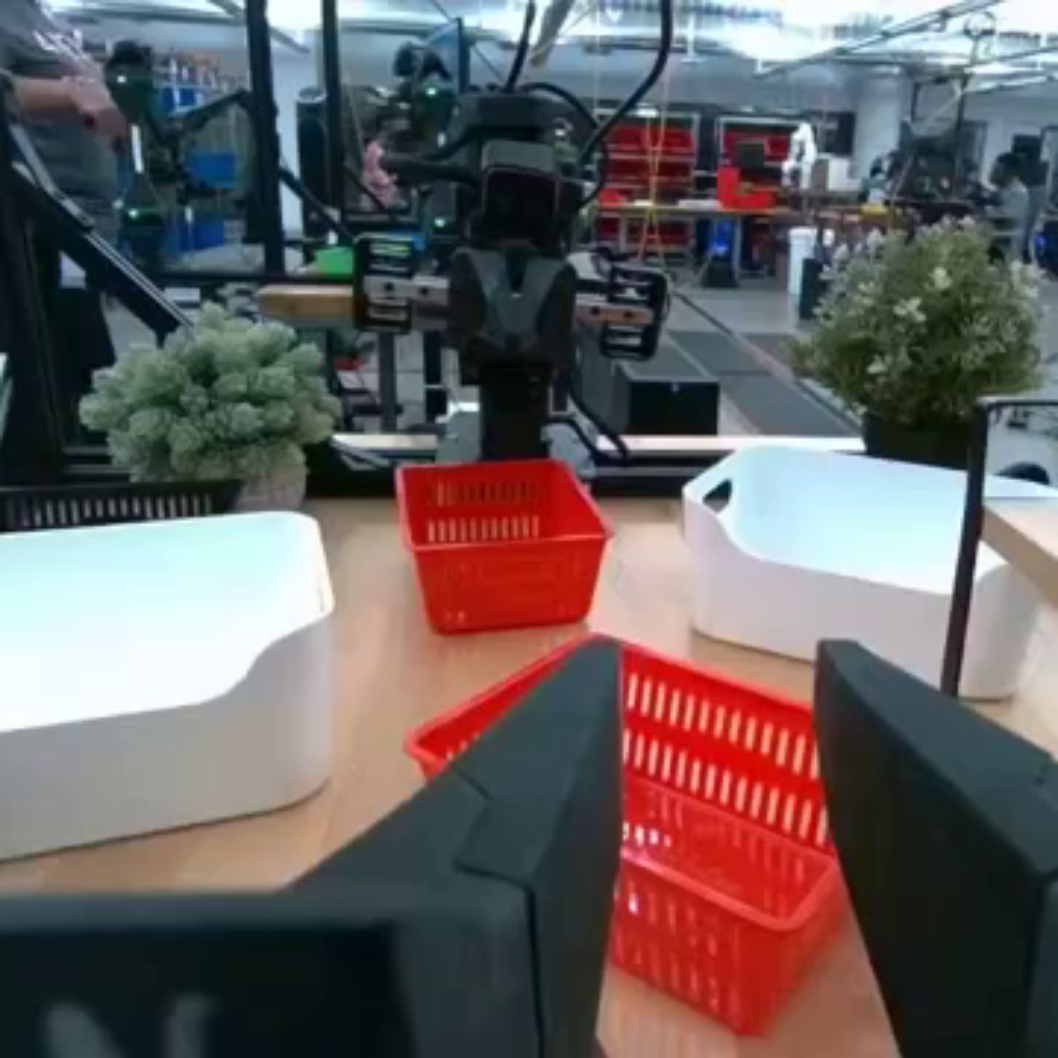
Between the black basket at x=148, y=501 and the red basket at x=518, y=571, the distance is 260 mm.
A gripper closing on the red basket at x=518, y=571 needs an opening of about 106 mm.
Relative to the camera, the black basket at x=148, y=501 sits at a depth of 604 mm.
